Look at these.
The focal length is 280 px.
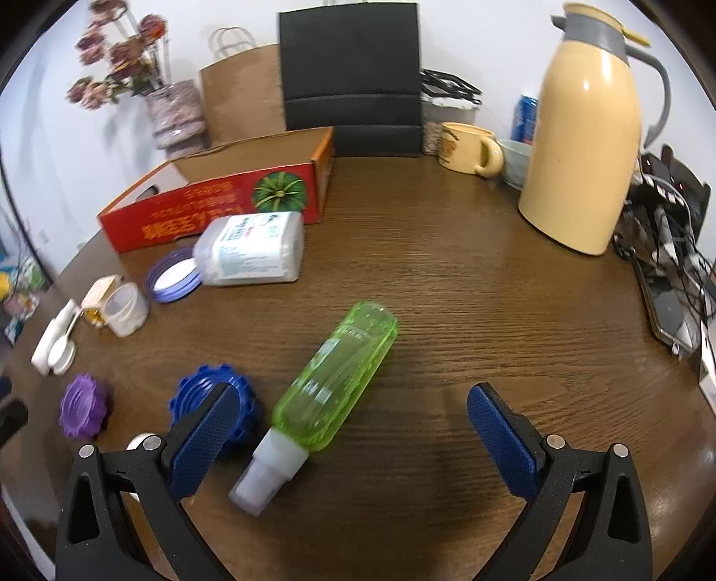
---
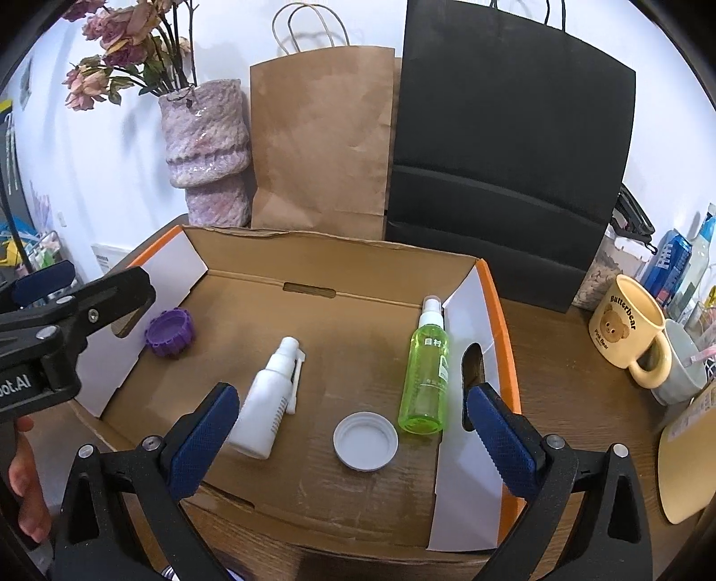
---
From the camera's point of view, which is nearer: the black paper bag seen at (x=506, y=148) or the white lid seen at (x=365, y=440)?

white lid

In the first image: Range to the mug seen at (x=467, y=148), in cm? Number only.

36.5

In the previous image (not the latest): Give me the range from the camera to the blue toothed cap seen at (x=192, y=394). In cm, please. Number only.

13.5

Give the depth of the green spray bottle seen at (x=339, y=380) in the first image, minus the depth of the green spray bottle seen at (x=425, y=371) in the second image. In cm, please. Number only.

-6.2

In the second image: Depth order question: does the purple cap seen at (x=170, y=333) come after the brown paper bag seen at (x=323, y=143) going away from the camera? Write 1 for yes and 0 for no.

0

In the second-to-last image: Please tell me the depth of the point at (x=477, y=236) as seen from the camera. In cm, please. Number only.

26.0

